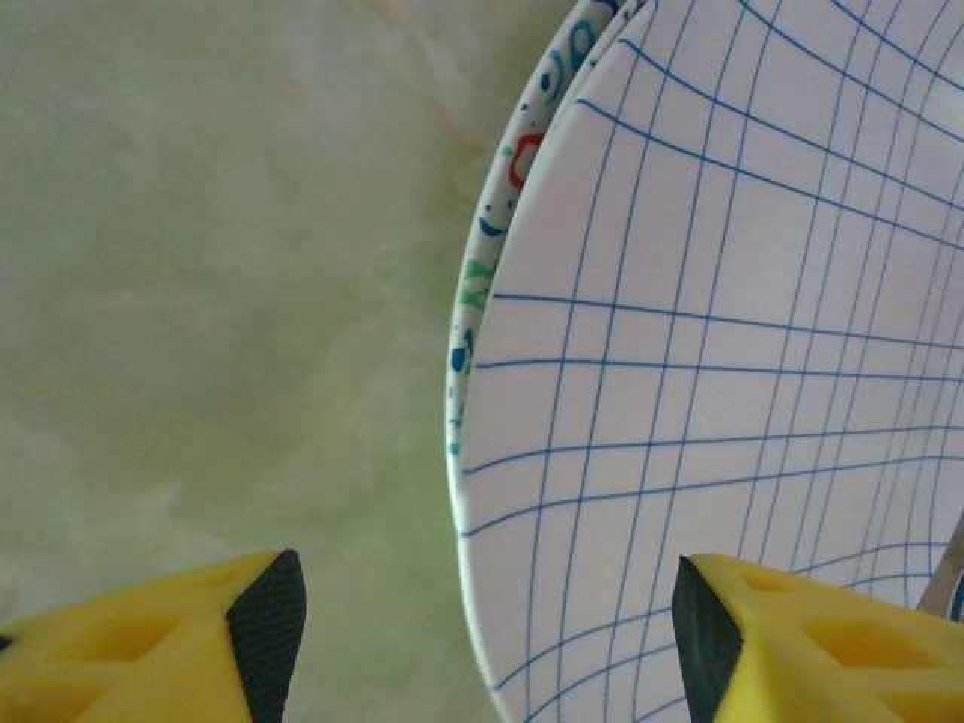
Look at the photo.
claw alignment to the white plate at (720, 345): Right: 5.9 cm; up: 0.2 cm.
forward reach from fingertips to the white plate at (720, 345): 6.6 cm.
